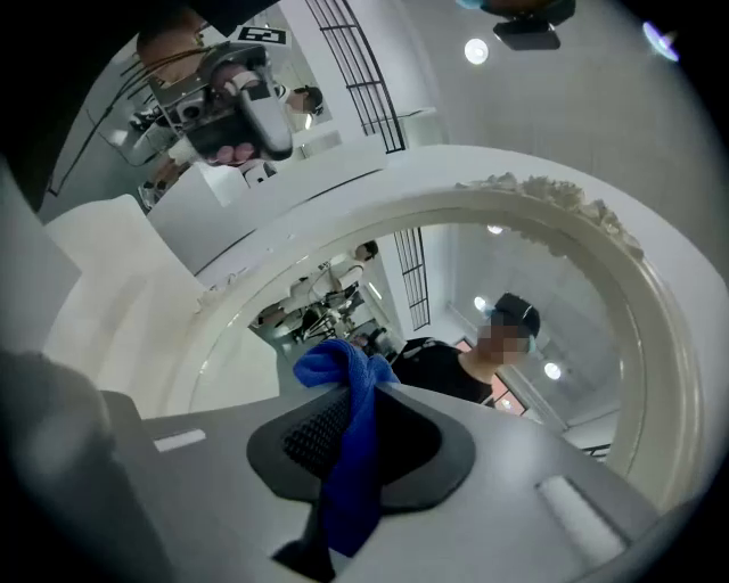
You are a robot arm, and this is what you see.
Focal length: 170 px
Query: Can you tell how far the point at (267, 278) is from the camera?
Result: 12.2 inches
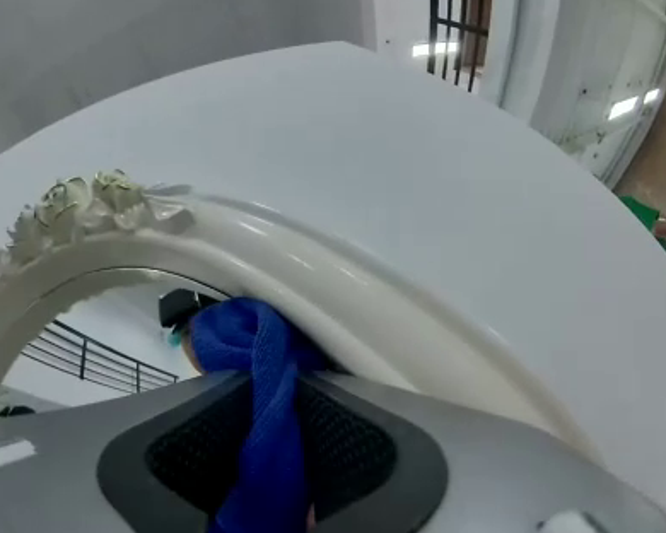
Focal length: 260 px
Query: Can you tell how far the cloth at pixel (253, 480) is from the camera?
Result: 3.4 inches
